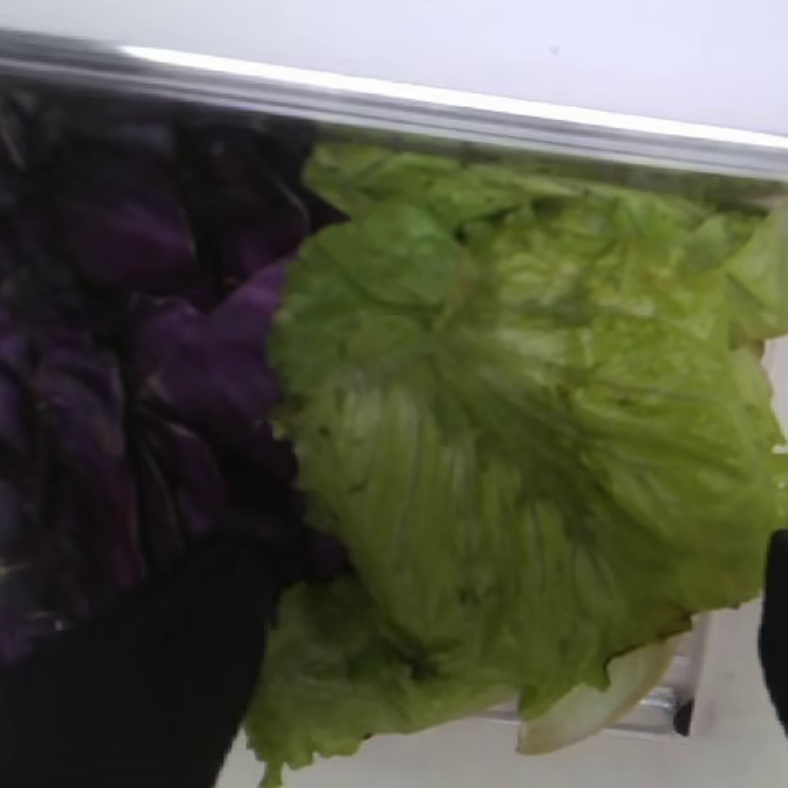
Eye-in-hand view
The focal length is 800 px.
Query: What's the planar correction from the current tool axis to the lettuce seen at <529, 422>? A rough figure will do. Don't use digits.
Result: Right three millimetres, up fourteen millimetres
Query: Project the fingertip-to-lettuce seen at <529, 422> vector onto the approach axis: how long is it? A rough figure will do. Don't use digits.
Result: Twenty-eight millimetres
